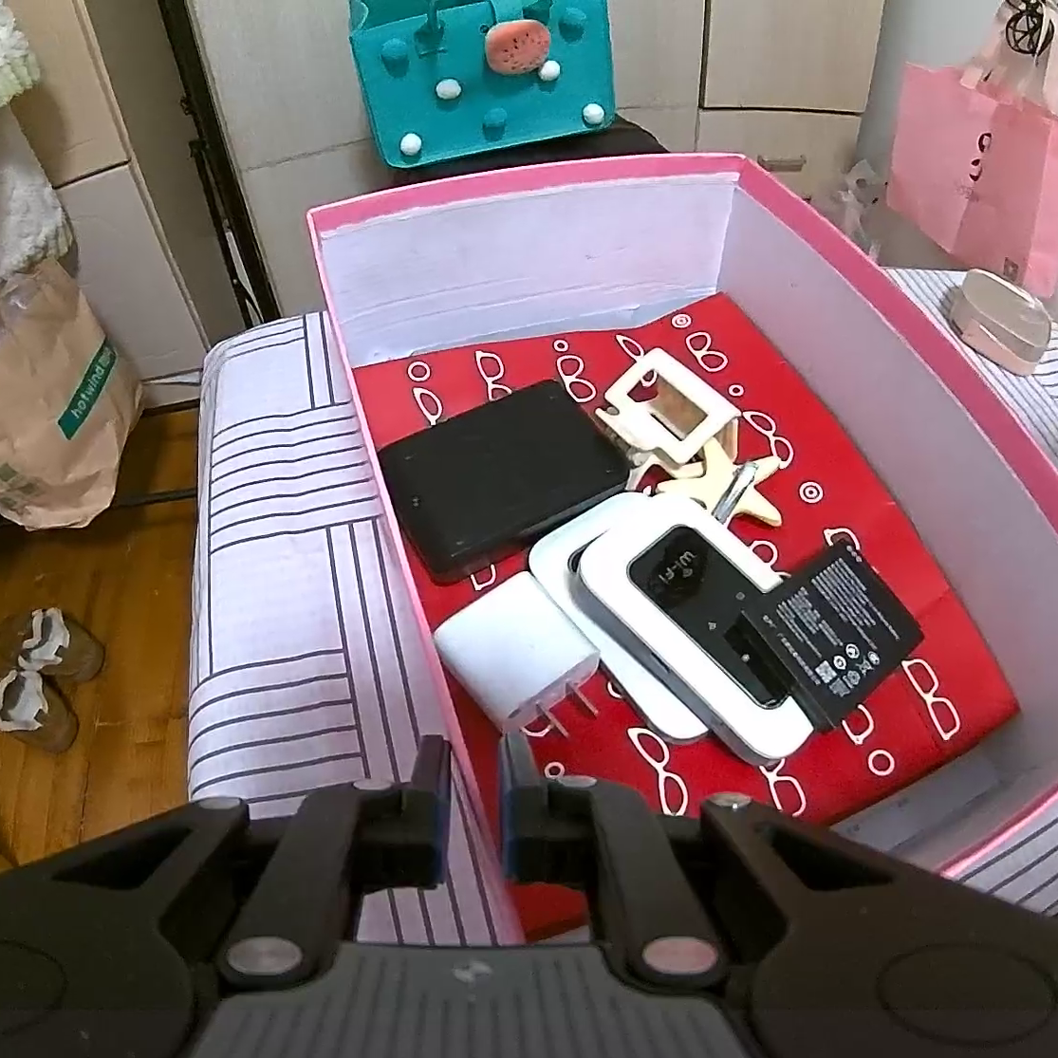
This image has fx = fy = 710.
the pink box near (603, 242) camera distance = 30.0 cm
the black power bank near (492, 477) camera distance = 27.5 cm
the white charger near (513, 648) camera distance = 23.8 cm
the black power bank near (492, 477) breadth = 8.8 cm
